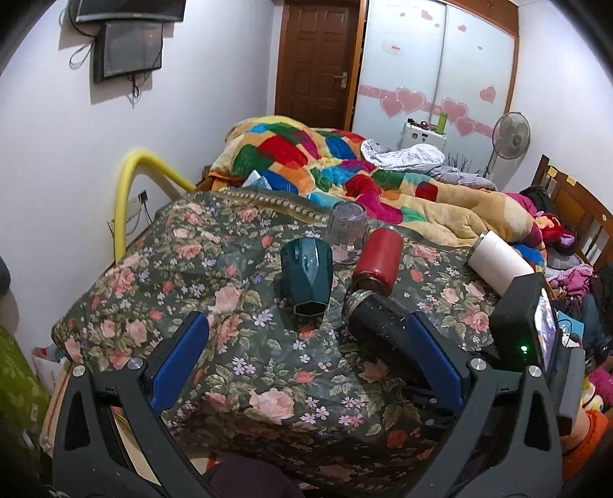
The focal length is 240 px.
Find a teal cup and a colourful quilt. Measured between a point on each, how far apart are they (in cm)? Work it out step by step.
Teal cup: at (306, 276), depth ≈ 28.3 cm
Colourful quilt: at (345, 169), depth ≈ 87.3 cm
Offset across the image ≈ 36.9 cm
Depth offset = 87.3 - 28.3 = 59.0 cm
Straight-line distance = √(offset across the image² + depth offset²) = √(36.9² + 59.0²) = 69.6 cm
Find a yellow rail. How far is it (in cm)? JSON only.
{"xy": [128, 187], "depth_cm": 88.9}
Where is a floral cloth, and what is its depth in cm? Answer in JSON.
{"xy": [214, 276], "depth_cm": 37.2}
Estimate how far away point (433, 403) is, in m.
0.14
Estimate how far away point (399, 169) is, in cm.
87.5
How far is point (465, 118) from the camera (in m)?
1.57
